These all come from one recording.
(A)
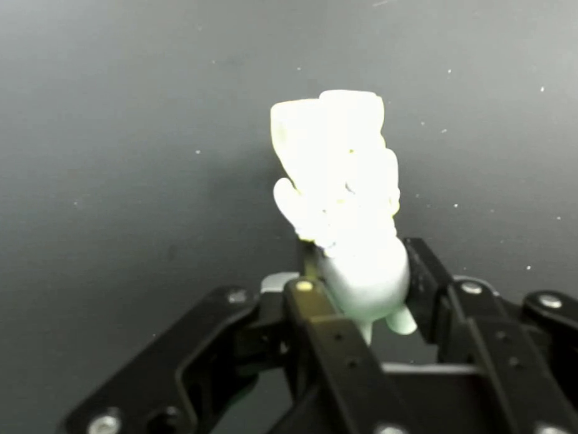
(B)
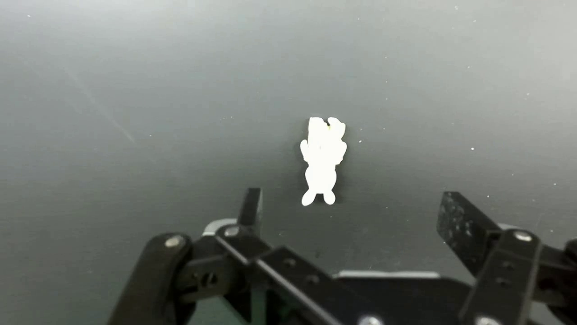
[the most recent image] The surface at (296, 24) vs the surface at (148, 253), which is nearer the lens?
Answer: the surface at (148, 253)
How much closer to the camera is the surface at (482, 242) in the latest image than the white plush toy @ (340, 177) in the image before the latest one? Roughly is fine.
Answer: 1 inch
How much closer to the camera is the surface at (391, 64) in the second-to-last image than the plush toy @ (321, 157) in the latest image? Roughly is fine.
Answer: 5 inches
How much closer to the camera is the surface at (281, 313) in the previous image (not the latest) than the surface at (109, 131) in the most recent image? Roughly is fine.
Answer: 10 inches
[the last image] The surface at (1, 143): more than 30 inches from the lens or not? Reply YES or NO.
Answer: NO
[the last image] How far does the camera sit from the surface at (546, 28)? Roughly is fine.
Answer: 13 inches
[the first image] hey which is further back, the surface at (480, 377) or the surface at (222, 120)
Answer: the surface at (222, 120)
